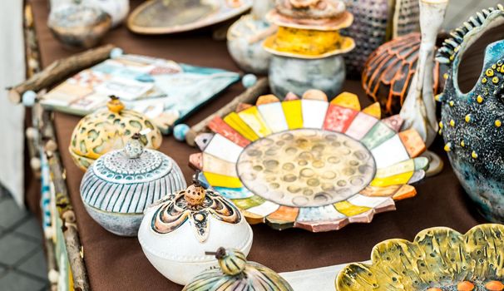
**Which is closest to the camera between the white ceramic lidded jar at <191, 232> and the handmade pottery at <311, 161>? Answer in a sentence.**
The white ceramic lidded jar at <191, 232> and the handmade pottery at <311, 161> differ in depth, and the closer of them is the white ceramic lidded jar.

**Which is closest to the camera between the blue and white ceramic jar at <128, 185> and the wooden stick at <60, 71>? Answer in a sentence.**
The blue and white ceramic jar at <128, 185> and the wooden stick at <60, 71> differ in depth, and the closer of them is the blue and white ceramic jar.

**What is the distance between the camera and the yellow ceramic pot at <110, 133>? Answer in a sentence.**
From the lens, the yellow ceramic pot at <110, 133> is about 4.1 feet away.

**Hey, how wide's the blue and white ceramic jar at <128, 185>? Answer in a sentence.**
The breadth of the blue and white ceramic jar at <128, 185> is about 0.4 feet.

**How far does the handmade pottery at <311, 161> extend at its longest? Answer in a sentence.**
At full length, the handmade pottery at <311, 161> measures close to 1.0 feet.

